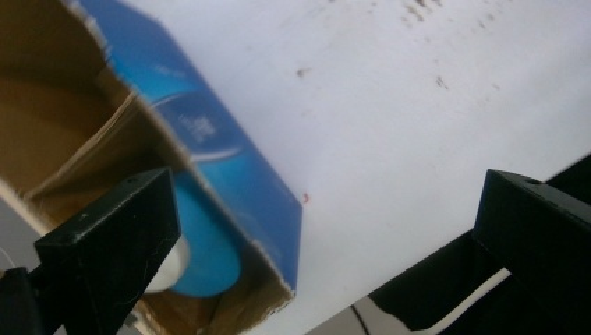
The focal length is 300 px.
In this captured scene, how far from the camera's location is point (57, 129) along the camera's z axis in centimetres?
23.1

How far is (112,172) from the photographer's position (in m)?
0.25

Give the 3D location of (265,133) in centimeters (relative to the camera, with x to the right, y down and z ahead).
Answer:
(-3.3, -3.7, 32.9)

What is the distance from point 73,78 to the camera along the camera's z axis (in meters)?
0.27

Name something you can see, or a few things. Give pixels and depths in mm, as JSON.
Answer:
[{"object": "bottle", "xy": [205, 263], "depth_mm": 186}, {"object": "blue box", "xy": [230, 175], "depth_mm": 214}]

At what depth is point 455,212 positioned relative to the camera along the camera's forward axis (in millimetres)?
344

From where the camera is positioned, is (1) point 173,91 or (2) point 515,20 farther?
(2) point 515,20

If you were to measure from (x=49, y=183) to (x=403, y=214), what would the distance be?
0.32 meters

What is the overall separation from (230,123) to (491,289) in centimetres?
44.1

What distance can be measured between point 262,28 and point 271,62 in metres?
0.03

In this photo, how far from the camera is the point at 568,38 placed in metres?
0.30

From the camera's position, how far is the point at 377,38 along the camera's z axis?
304 mm

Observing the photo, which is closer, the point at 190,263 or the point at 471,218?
the point at 190,263

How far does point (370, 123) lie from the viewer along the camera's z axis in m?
0.32

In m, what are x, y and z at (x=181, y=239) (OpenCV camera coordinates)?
(-0.066, 0.041, 0.175)

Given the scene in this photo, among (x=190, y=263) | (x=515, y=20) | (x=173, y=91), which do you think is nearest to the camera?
(x=190, y=263)

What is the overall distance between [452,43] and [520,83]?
0.08 metres

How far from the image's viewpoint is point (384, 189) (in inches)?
13.39
